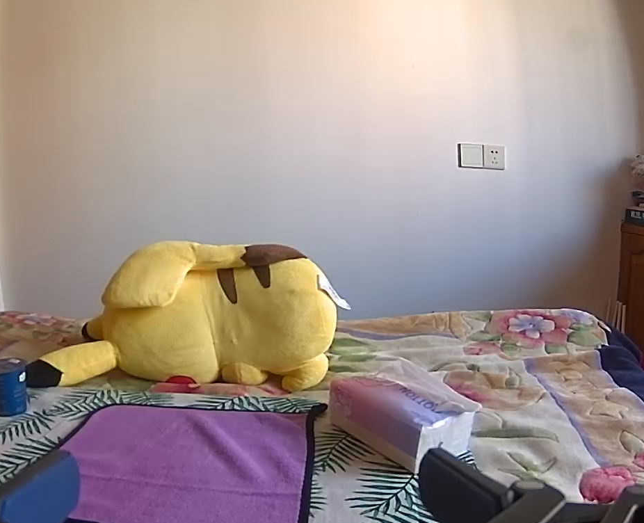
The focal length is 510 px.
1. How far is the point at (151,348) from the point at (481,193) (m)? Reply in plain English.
It's about 1.36 m.
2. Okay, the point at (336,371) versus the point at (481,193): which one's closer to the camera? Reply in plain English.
I'd say the point at (336,371).
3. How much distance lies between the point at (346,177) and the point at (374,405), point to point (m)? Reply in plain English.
Somewhere around 1.32 m.
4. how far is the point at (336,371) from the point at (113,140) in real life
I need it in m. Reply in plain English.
Roughly 1.39 m.
